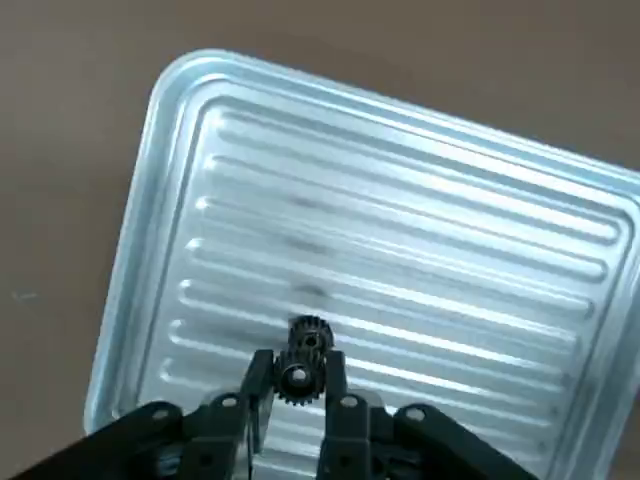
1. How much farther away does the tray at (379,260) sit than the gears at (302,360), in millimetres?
roughly 39 mm
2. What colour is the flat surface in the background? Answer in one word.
Brown
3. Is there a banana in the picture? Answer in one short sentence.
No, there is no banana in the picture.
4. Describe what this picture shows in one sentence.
A black gripper holds a dark toothed part over a shiny, ridged metal tray on a brown surface.
